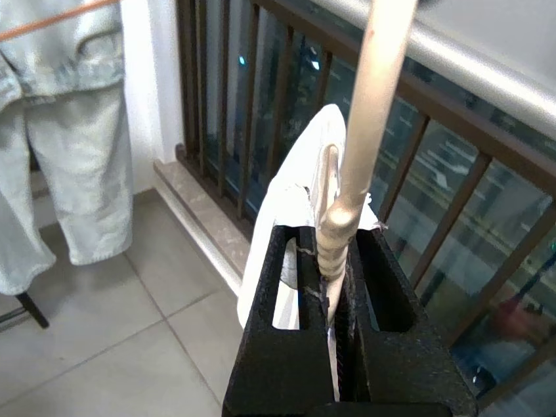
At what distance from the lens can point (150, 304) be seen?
5.046 feet

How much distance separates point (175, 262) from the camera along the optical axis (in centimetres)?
164.6

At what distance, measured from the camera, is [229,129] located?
4.439 ft

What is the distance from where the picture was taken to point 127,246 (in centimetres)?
125.2

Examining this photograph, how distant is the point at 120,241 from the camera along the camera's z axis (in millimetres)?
1216

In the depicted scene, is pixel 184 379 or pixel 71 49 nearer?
pixel 71 49

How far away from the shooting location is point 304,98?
3.207ft

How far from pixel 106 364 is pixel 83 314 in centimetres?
21.7

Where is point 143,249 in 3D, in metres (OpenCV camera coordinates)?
(-0.532, 0.161, 1.688)

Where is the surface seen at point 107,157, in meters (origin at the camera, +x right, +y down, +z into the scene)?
(-0.398, -0.120, 0.999)

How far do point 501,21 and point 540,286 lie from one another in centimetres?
40.5

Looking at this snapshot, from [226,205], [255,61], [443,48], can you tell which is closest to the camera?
[443,48]

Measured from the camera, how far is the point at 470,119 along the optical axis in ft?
2.06

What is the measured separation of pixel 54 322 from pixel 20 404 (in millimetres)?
277

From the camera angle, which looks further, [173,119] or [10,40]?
[173,119]

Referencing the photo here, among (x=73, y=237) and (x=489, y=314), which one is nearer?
(x=489, y=314)

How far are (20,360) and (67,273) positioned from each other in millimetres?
343

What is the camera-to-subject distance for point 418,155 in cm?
77.2

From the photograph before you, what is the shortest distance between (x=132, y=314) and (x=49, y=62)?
972mm

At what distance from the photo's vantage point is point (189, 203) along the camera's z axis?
5.102 feet

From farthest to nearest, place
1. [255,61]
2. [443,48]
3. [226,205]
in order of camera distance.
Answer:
[226,205], [255,61], [443,48]

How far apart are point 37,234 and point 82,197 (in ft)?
0.50

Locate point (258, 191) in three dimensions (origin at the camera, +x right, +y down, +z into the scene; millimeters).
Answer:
(-61, -54, 1349)
